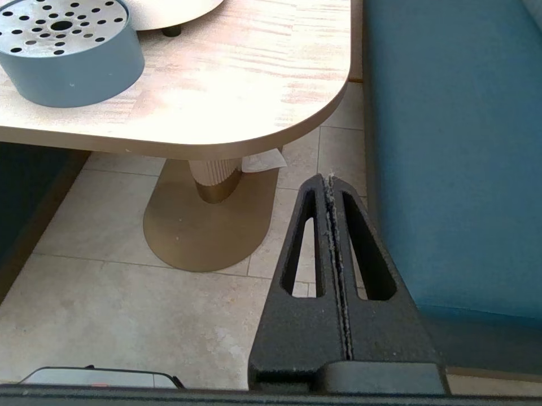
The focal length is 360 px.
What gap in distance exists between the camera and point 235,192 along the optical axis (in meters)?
1.123

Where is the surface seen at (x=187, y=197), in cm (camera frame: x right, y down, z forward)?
(-25.0, -1.6, 111.9)

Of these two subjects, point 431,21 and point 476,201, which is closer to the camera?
point 476,201

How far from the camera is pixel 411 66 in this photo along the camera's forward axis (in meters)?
0.841

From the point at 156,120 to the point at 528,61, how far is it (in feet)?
3.044

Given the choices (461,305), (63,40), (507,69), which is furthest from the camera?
(507,69)

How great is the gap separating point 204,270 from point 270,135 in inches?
28.46

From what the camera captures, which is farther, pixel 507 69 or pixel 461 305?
pixel 507 69

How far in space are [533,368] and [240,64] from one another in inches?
30.60

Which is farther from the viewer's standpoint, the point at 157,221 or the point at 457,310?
the point at 157,221

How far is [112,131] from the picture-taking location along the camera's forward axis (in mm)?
325

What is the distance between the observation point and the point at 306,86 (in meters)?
0.353

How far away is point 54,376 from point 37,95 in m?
0.594

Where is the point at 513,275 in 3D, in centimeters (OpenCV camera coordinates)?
(37.1, 11.1, 53.2)

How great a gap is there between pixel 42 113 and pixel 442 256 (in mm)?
548

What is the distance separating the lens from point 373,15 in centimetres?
101.6

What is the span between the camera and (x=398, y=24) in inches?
37.60

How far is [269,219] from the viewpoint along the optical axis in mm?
1061

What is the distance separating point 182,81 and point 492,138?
62.2 centimetres

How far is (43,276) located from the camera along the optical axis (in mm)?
989

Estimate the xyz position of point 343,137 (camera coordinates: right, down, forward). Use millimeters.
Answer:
(252, -227, 1252)

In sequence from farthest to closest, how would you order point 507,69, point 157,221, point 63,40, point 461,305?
point 157,221, point 507,69, point 461,305, point 63,40

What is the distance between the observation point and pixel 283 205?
3.604 ft
